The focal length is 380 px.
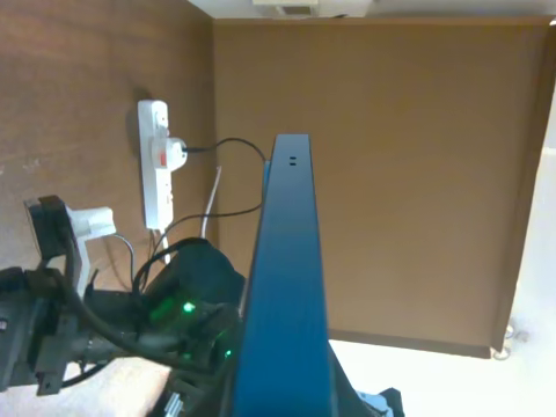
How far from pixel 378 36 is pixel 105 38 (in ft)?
2.022

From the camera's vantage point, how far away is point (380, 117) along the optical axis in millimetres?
906

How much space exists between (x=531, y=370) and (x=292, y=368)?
11.175 ft

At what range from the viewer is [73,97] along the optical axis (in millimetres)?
438

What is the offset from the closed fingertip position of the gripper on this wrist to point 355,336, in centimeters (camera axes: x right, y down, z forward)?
(21.8, 33.2, 96.9)

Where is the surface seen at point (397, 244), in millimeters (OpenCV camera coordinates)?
(315, 96, 976)

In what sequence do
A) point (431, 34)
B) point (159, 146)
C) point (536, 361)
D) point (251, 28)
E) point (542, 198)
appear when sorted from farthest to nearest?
point (536, 361) > point (542, 198) > point (251, 28) > point (431, 34) > point (159, 146)

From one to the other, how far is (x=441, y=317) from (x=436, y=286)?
0.097m

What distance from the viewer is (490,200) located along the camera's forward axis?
907 mm

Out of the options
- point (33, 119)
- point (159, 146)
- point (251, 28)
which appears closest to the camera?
point (33, 119)

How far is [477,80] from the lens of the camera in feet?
2.784

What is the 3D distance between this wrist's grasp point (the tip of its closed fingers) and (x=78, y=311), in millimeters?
232

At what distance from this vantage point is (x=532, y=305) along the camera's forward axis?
101.12 inches

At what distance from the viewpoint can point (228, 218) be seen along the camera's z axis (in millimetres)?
1053

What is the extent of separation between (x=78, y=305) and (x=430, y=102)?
85.0 cm

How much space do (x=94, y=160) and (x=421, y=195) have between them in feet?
2.445

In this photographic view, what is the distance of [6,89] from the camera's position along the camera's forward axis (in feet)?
1.141

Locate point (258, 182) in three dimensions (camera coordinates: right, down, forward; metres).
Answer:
(-0.050, -0.069, 1.008)

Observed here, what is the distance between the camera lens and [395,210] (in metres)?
0.954

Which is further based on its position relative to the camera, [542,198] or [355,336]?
[542,198]

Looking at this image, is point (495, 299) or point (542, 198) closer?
point (495, 299)

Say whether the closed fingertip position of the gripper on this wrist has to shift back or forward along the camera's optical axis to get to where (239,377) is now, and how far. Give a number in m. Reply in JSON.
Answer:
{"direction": "back", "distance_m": 0.032}

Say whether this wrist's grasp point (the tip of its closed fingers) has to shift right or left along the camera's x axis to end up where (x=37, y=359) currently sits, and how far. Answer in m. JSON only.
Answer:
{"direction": "left", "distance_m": 0.167}

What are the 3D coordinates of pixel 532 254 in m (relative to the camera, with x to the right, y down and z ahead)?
(1.731, 0.312, 2.483)

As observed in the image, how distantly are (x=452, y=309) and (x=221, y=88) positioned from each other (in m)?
0.846

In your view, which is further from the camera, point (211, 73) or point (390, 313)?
point (390, 313)

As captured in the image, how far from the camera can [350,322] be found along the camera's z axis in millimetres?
1060
